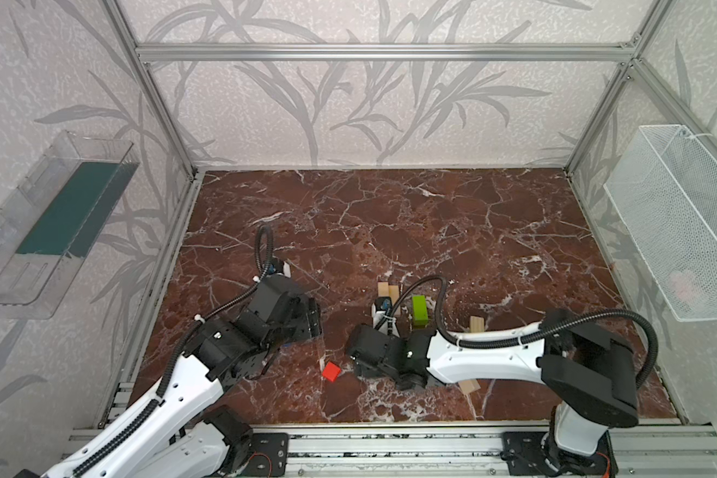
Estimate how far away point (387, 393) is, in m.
0.828
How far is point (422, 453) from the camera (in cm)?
76.6
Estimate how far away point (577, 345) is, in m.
0.518
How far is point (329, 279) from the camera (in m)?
0.995
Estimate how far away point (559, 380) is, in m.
0.444
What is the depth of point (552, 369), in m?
0.446
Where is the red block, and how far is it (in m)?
(331, 371), 0.849 m
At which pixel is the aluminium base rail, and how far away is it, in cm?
(400, 455), 76.6 cm
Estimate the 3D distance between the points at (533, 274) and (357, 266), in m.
0.446
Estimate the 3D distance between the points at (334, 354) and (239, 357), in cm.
39.3
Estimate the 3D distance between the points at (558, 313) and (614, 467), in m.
0.472
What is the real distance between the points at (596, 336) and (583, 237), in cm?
68.6
